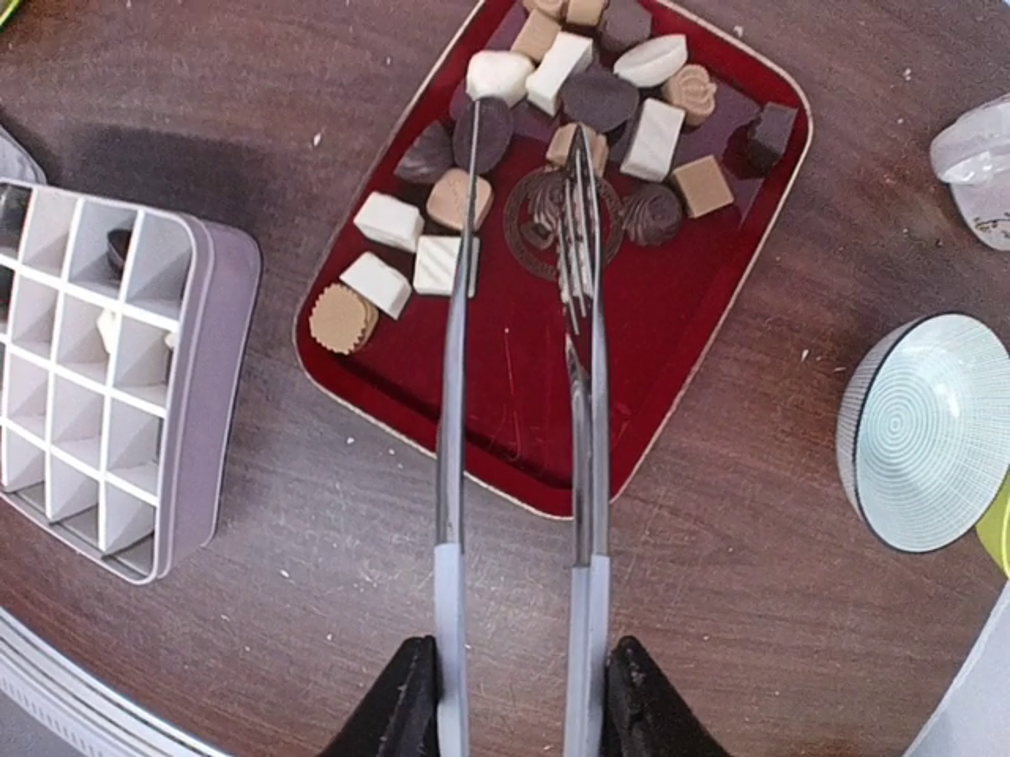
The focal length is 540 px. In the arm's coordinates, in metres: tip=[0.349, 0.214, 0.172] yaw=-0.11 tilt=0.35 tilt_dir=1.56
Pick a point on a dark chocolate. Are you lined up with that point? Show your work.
Dark chocolate: at (496, 114)
Spot straight below the gripper: (531, 467)
Error right in the image ≈ -0.013 m
Error up in the image ≈ 0.160 m
Image right, in the arm's axes = (cos(yaw), sin(yaw)) = (cos(-0.11), sin(-0.11)) = (0.994, -0.110)
Image up, in the arm's axes = (-sin(yaw), cos(yaw)) = (0.110, 0.994)
Move = error right × image right + error up × image up = -0.013 × (0.994, -0.110) + 0.160 × (0.110, 0.994) = (0.005, 0.160) m
Target = tip + move = (0.349, 0.214) + (0.005, 0.160) = (0.354, 0.374) m
Length of the move = √(0.005² + 0.160²) = 0.160 m
Lined up (within 0.02 m)? 0.160 ≥ 0.02, so no
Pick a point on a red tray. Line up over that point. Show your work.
Red tray: at (671, 292)
Spot straight below the gripper: (531, 467)
Error right in the image ≈ 0.066 m
Error up in the image ≈ 0.082 m
Image right, in the arm's axes = (cos(yaw), sin(yaw)) = (cos(-0.11), sin(-0.11)) = (0.994, -0.110)
Image up, in the arm's axes = (-sin(yaw), cos(yaw)) = (0.110, 0.994)
Move = error right × image right + error up × image up = 0.066 × (0.994, -0.110) + 0.082 × (0.110, 0.994) = (0.075, 0.074) m
Target = tip + move = (0.349, 0.214) + (0.075, 0.074) = (0.424, 0.288) m
Length of the move = √(0.075² + 0.074²) = 0.105 m
Lined up before moving (within 0.02 m)? 0.105 ≥ 0.02, so no
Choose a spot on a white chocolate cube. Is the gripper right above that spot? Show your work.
White chocolate cube: at (390, 221)
Spot straight below the gripper: (531, 467)
Error right in the image ≈ -0.058 m
Error up in the image ≈ 0.111 m
Image right, in the arm's axes = (cos(yaw), sin(yaw)) = (cos(-0.11), sin(-0.11)) = (0.994, -0.110)
Image up, in the arm's axes = (-sin(yaw), cos(yaw)) = (0.110, 0.994)
Move = error right × image right + error up × image up = -0.058 × (0.994, -0.110) + 0.111 × (0.110, 0.994) = (-0.045, 0.117) m
Target = tip + move = (0.349, 0.214) + (-0.045, 0.117) = (0.304, 0.331) m
Length of the move = √((-0.045)² + 0.117²) = 0.125 m
Lined up (within 0.02 m)? 0.125 ≥ 0.02, so no
